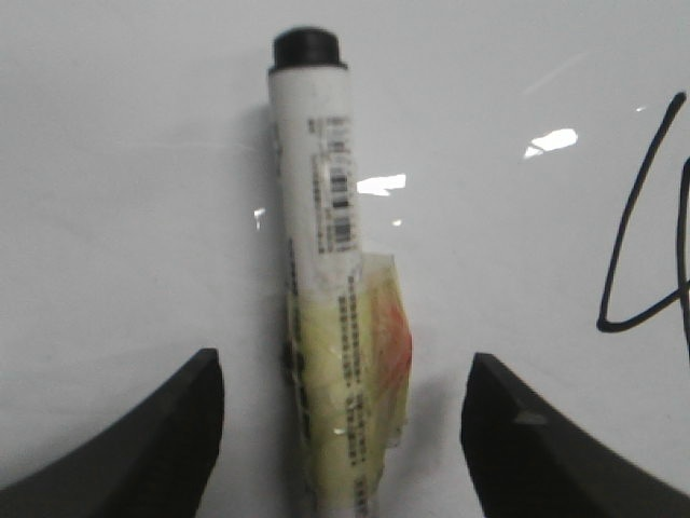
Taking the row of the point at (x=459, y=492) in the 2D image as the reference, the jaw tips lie above it.
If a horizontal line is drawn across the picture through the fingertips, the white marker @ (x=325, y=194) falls above it.
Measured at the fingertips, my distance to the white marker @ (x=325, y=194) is 4.4 cm.
